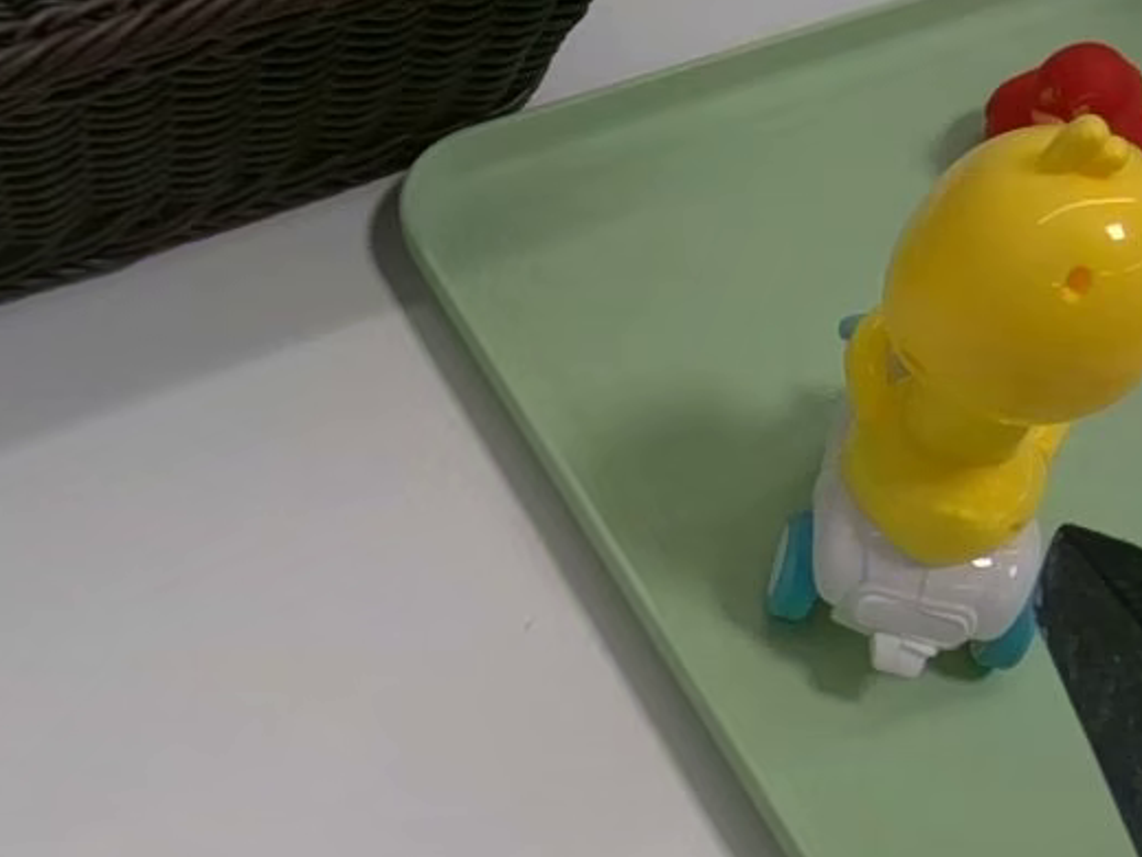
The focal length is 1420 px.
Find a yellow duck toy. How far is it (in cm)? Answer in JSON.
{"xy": [1011, 337], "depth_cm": 24.6}
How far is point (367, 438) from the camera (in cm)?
36.0
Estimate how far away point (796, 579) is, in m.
0.315
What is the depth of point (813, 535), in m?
0.311
